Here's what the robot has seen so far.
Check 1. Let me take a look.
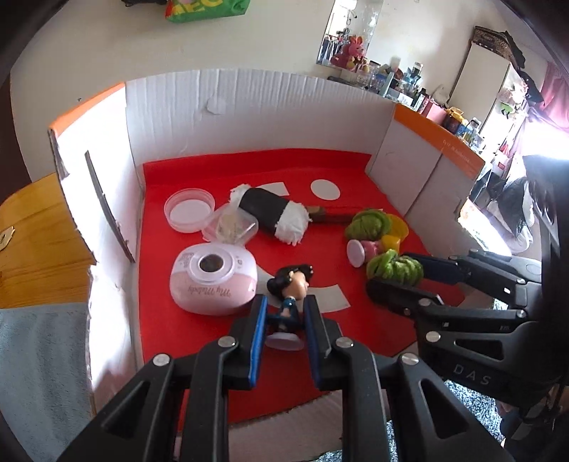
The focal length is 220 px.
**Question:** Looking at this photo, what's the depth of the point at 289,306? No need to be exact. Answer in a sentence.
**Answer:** The camera is 0.12 m from the point at 289,306.

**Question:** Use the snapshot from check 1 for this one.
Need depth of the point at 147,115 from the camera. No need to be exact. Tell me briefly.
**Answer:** 0.13 m, roughly.

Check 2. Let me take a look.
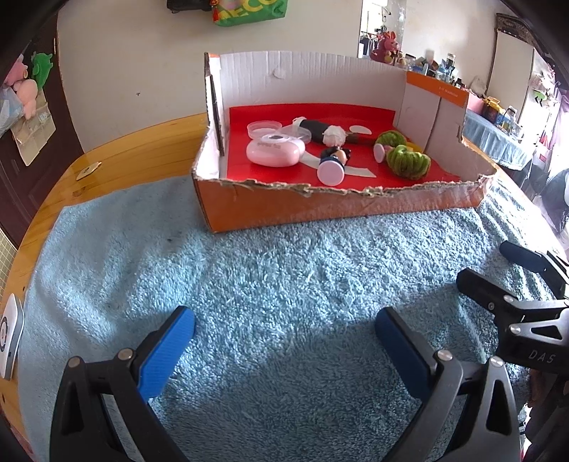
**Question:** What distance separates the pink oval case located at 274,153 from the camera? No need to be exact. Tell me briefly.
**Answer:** About 0.17 m.

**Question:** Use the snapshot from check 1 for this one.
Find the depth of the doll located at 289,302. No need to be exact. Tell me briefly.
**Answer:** Somewhere near 0.12 m.

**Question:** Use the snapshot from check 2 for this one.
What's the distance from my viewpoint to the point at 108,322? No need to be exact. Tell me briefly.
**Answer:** Approximately 0.10 m.

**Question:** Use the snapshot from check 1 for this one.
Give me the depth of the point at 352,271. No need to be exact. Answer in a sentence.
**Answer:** I'd estimate 0.16 m.

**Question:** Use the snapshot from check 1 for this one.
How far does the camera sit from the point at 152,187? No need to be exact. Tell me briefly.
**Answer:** Roughly 0.17 m.

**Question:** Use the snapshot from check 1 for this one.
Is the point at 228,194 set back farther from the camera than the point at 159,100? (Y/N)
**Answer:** Y

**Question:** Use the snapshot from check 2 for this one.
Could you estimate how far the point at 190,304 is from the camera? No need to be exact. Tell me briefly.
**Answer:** 0.11 m, roughly.

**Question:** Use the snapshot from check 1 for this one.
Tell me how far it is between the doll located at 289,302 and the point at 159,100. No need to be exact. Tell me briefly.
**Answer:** Looks like 0.18 m.

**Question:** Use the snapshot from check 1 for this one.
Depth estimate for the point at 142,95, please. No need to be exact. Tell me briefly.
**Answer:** Around 0.11 m.

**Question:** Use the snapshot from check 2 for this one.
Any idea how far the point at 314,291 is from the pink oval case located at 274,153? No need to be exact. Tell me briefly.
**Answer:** About 0.12 m, straight-line.

